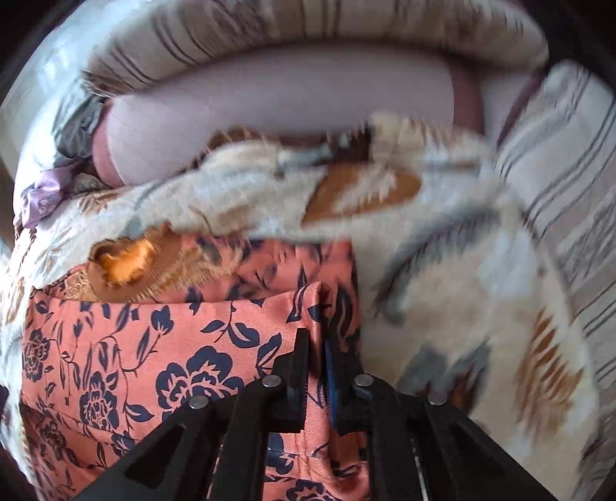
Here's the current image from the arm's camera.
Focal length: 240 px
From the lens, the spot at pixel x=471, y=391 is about 11 centimetres away.
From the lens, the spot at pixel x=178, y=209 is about 22 centimetres away.
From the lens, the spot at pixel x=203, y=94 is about 23 centimetres away.
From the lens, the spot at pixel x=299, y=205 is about 21 centimetres away.
